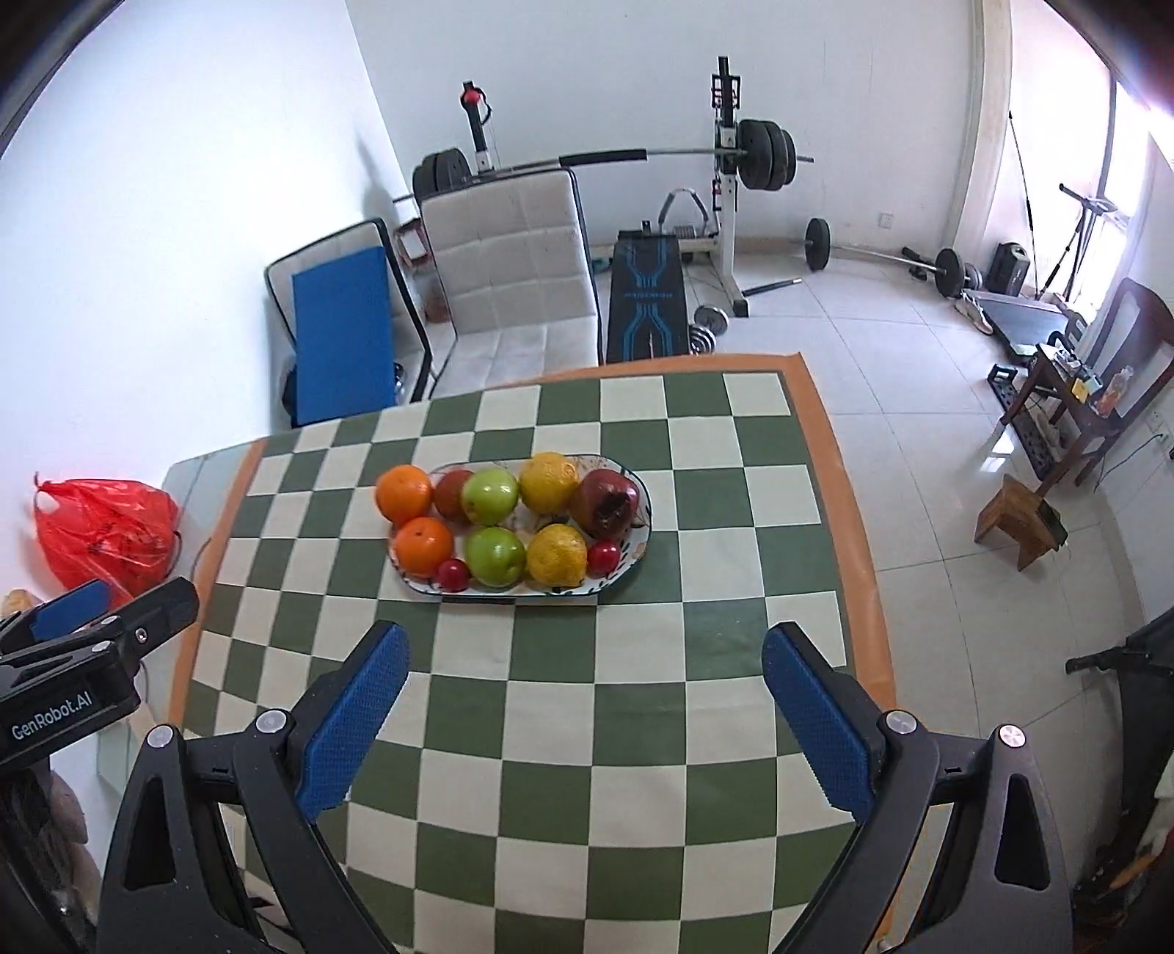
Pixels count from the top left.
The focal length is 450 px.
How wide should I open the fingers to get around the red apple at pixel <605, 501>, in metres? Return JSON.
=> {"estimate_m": 0.058}
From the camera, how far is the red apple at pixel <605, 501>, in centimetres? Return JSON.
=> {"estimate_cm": 40.2}
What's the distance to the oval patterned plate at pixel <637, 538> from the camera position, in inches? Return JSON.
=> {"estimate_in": 16.9}
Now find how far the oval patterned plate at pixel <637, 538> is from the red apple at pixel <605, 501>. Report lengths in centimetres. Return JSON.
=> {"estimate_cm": 5.4}
